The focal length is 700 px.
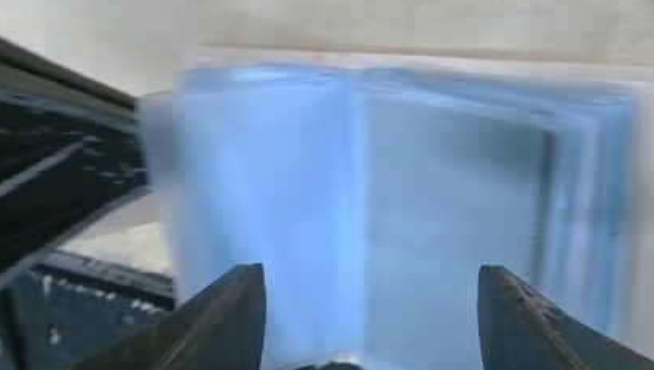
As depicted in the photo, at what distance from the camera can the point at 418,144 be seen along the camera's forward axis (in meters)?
0.195

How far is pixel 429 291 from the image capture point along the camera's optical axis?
0.207m

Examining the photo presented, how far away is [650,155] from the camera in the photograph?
0.157m

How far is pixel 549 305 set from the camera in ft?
0.363

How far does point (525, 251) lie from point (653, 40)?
0.065 metres

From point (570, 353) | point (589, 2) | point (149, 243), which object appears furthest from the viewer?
point (149, 243)

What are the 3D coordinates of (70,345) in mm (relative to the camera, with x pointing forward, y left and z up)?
(361, 129, -81)

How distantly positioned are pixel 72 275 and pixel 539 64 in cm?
25.7

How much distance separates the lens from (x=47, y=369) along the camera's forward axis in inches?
15.23

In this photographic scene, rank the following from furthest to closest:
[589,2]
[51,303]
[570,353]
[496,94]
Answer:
1. [51,303]
2. [496,94]
3. [589,2]
4. [570,353]

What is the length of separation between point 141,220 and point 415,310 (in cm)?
13.1

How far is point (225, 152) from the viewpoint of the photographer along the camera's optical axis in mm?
205

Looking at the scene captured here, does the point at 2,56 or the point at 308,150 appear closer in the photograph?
the point at 2,56

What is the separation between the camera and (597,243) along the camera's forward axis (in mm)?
172

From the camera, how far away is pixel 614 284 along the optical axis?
6.81 inches

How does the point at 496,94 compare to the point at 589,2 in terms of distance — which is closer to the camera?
the point at 589,2

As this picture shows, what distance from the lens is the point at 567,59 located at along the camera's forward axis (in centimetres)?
16.1

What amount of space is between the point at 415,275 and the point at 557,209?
2.01 inches

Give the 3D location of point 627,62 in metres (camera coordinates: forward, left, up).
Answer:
(0.153, -0.069, 0.028)

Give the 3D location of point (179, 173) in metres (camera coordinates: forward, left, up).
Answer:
(0.195, 0.040, 0.003)

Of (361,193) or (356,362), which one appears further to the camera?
(356,362)

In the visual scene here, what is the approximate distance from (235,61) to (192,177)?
0.161ft

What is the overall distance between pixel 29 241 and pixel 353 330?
0.333 feet
